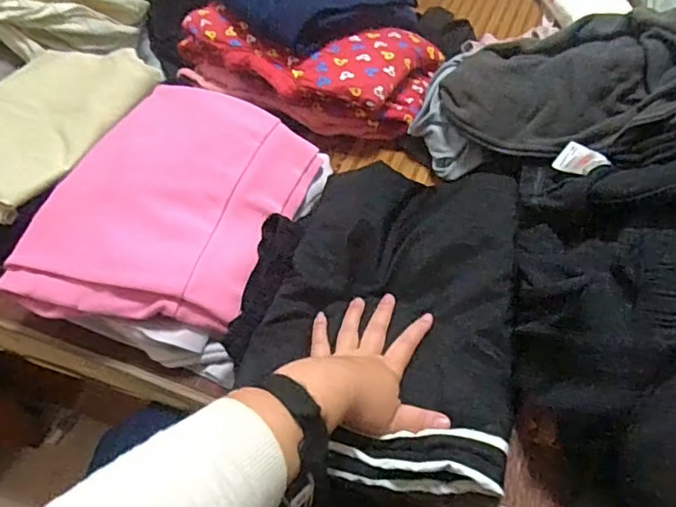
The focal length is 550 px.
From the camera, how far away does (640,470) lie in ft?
1.238

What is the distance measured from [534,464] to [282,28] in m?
0.593

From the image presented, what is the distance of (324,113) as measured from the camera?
77.8 cm

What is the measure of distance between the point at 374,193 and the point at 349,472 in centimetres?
27.6

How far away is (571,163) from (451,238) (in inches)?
6.10

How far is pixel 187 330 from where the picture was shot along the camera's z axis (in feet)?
1.795

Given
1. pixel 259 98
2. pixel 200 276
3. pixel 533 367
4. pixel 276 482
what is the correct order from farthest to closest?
pixel 259 98, pixel 200 276, pixel 533 367, pixel 276 482

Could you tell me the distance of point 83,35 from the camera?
2.698 ft

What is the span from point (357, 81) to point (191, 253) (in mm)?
309

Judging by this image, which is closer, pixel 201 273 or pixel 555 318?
pixel 555 318

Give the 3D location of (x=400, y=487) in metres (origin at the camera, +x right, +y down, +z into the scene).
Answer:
(0.052, 0.193, 0.465)

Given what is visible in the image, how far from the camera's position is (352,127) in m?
0.776

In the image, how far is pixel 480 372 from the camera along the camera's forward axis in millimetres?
507

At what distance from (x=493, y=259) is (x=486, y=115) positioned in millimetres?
176

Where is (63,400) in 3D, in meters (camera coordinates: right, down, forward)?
(-0.506, 0.270, 1.063)

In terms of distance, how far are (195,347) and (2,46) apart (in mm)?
543

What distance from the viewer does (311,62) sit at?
714mm

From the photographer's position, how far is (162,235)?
1.811ft

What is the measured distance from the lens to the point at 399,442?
46.8cm

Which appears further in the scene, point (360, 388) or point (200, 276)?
point (200, 276)

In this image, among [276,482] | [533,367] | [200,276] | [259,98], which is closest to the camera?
[276,482]

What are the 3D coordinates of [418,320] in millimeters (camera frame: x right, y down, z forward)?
(80, 67, 550)
